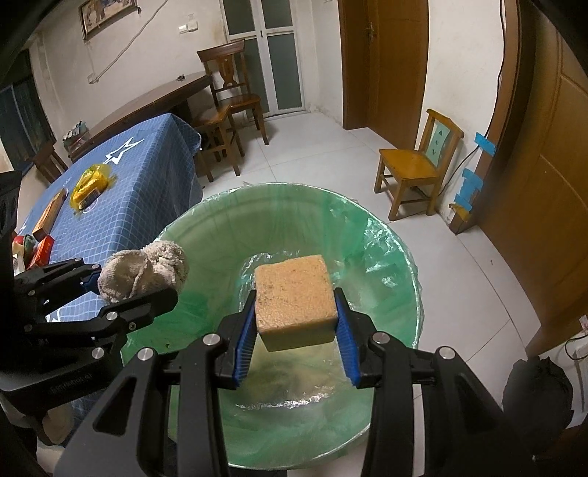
<question>Grasp planning: width of the tan sponge block, in cm? Round it. Say it as you would aloud.</question>
<answer>four centimetres</answer>
<question>Could you tell me how far apart the rag seen at column 145, row 270 and the small wooden chair seen at column 415, row 165 really are, in cm? Round it. Say it as you would aloud.</question>
<answer>one hundred eleven centimetres</answer>
<question>How far away from the viewer does the rag sit, in cm? Round it. Say it as you would aloud.</question>
<answer>eleven centimetres</answer>
<question>hey which is further back, the blue checked cloth or the tan sponge block</question>
<answer>the blue checked cloth</answer>
